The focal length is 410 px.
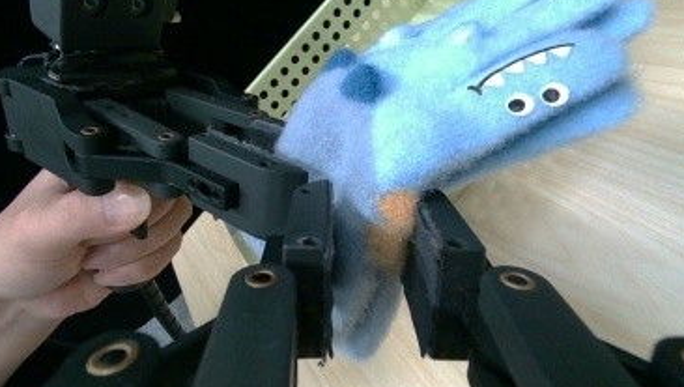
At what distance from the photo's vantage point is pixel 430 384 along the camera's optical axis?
0.23 metres

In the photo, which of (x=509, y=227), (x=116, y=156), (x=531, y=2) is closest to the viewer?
(x=531, y=2)

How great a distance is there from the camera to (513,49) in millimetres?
89

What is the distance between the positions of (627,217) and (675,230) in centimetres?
2.0

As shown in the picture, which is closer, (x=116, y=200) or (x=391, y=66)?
(x=391, y=66)

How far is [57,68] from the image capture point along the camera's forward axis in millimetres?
147

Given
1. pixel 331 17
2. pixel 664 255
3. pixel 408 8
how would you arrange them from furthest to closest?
1. pixel 408 8
2. pixel 331 17
3. pixel 664 255

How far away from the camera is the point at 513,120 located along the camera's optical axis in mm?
83

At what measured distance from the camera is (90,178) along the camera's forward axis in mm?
125

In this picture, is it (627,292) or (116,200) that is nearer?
(116,200)

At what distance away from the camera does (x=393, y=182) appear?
88mm

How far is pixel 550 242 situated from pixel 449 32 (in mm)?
179

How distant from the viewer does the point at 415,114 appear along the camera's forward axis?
91 mm

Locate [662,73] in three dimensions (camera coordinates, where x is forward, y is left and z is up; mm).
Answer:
(248, -192, 72)

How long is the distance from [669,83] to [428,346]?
10.17 inches

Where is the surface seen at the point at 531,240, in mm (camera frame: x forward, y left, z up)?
(243, -111, -27)

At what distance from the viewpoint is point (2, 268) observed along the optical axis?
163 mm

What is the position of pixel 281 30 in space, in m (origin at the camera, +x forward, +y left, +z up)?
(0.875, 0.133, 0.357)

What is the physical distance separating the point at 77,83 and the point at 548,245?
24.6cm

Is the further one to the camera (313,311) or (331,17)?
(331,17)

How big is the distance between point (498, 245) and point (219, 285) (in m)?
0.27

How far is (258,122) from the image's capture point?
15.3cm

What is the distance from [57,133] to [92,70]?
3.8 cm
